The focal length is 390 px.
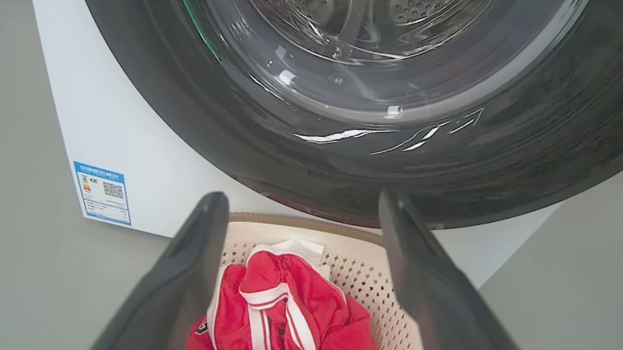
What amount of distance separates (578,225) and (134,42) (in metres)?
0.96

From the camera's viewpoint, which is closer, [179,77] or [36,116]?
[179,77]

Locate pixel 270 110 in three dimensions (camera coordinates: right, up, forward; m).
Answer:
(-0.043, 0.066, 0.394)

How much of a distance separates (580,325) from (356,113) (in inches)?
23.16

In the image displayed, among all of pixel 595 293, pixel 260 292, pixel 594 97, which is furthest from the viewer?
pixel 595 293

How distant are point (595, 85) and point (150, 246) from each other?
59.9cm

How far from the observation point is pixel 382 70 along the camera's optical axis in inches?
15.85

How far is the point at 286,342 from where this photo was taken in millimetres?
452

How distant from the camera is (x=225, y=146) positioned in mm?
410

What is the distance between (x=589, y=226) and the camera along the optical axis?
0.89 metres

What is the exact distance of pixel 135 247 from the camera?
23.77 inches

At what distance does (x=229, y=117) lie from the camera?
0.39 metres

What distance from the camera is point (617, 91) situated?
31.2 cm

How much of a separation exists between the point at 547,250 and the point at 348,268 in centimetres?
48.8

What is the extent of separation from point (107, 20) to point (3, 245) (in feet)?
1.41

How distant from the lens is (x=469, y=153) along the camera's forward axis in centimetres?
38.0

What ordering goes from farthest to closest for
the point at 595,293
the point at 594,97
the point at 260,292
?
the point at 595,293 > the point at 260,292 > the point at 594,97

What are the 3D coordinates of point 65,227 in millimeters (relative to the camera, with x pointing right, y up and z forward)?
(-388, -83, 600)

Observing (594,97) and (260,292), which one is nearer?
(594,97)

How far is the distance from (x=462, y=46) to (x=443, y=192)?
0.484 ft

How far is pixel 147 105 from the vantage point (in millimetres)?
429

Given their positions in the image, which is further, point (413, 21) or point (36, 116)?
point (36, 116)

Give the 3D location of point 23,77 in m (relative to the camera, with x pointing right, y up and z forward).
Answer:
(-0.640, 0.214, 0.805)
